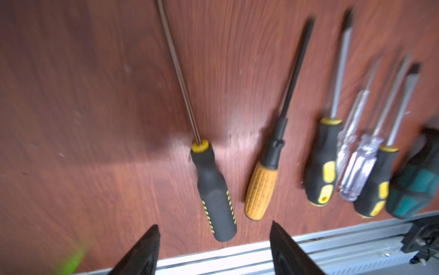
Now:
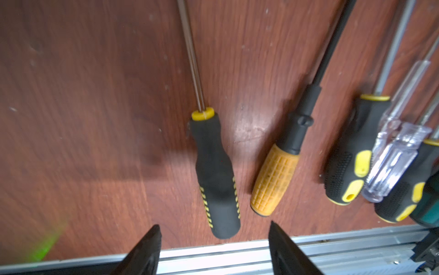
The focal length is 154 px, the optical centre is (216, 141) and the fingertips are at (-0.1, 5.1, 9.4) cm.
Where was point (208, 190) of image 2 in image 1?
[208, 202]
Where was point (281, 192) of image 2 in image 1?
[267, 200]
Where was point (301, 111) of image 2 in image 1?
[275, 136]
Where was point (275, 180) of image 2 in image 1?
[261, 190]
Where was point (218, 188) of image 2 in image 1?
[216, 200]
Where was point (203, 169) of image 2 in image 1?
[203, 187]
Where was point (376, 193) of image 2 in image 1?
[351, 193]
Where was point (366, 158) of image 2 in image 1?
[331, 167]
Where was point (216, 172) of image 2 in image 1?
[213, 188]
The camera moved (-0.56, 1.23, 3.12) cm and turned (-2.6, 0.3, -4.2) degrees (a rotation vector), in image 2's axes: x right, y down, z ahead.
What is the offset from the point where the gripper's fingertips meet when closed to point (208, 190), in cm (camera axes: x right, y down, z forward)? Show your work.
Match in image 1: (208, 202)
Lens distortion: small
Without the rotation = (208, 202) rotated by (2.6, -0.3, 4.2) degrees = (203, 193)
Shift in x = 203 - 208 = -5 px, too small to triangulate
Estimated depth ≈ 10.0 cm
Right of the camera ≈ -0.5 cm
Down from the camera ≈ 3.0 cm
Offset = (right, down, depth) - fingertips = (-0.5, 3.0, 10.0) - (-0.1, 5.1, 9.4) = (-0.4, -2.1, 0.6) cm
Between the fingers? maybe
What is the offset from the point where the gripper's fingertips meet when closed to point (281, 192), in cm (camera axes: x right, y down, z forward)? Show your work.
Match in image 1: (267, 200)
Lens distortion: small
Without the rotation = (267, 200) rotated by (2.6, -0.3, 4.2) degrees = (261, 195)
Shift in x = 261 - 281 = -20 px
Pixels from centre = 261 - 216 = 45 px
Depth = (focal length * move right - pixels from centre * move ahead) / shift = (154 * (-0.56) - 45 * 3.12) / (-20) = (-86.24 - 140.4) / (-20) = -226.64 / (-20) = 11.3 cm
Right of the camera ≈ 4.8 cm
Down from the camera ≈ 3.5 cm
Offset = (right, down, depth) - fingertips = (4.8, 3.5, 11.3) - (-0.1, 5.1, 9.4) = (4.9, -1.6, 1.9) cm
Between the fingers? no
